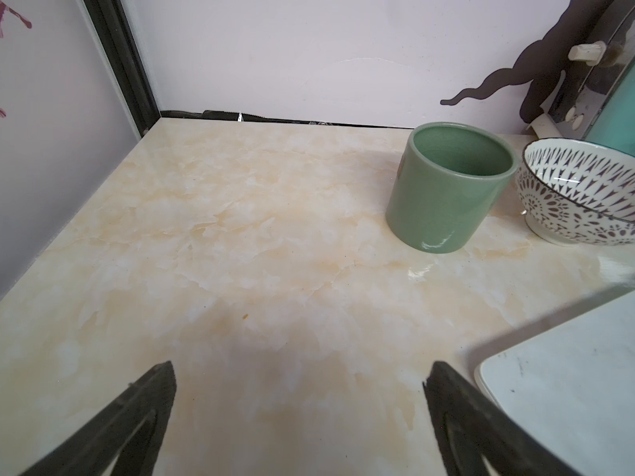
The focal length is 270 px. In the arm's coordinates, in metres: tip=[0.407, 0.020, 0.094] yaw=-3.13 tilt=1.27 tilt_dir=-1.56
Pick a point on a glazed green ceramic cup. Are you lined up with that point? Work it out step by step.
Glazed green ceramic cup: at (450, 190)
Spot straight below the gripper: (294, 431)
Gap right in the image ~ 0.111 m
Gap up in the image ~ 0.124 m
Image right, in the arm's axes = (cos(yaw), sin(yaw)) = (cos(-3.13), sin(-3.13)) = (-1.000, -0.012)
Image up, in the arm's axes = (-sin(yaw), cos(yaw)) = (0.012, -1.000)
Move = gap right * image right + gap up * image up = 0.111 * (-1.000, -0.012) + 0.124 * (0.012, -1.000) = (-0.110, -0.125) m
New position = tip + move = (0.407, 0.020) + (-0.110, -0.125) = (0.297, -0.105) m
Distance to move = sqrt((-0.110)**2 + (-0.125)**2) = 0.167 m
Lined up (within 0.02 m)? 0.167 >= 0.02, so no
